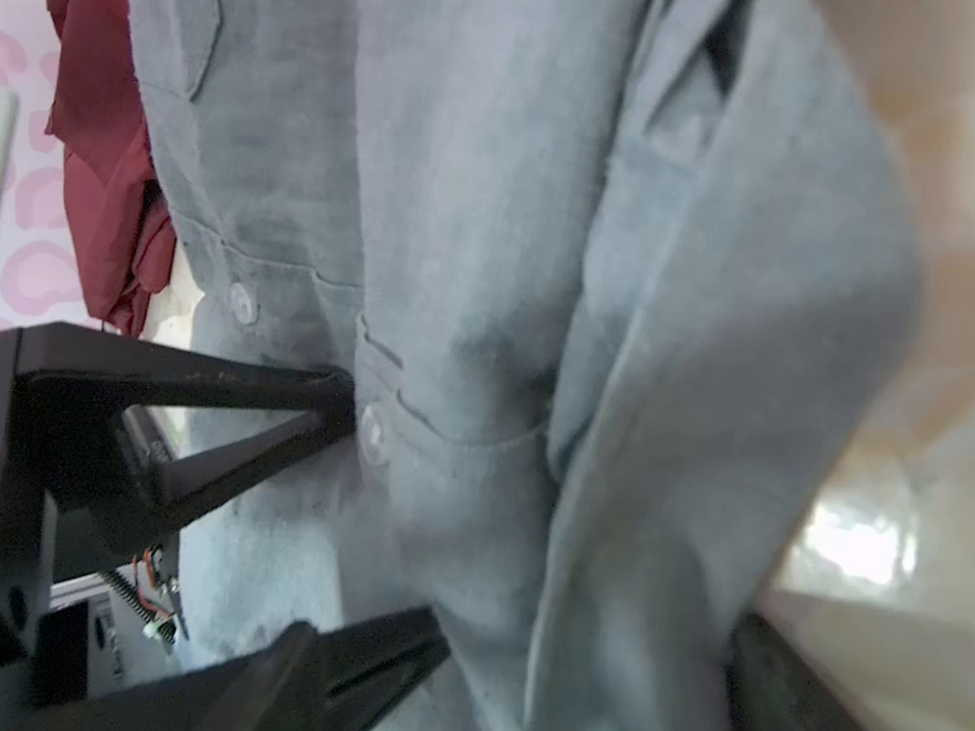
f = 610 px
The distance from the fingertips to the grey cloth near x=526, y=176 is 7 centimetres.
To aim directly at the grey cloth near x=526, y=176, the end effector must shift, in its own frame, up.
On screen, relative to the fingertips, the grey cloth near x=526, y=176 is higher.
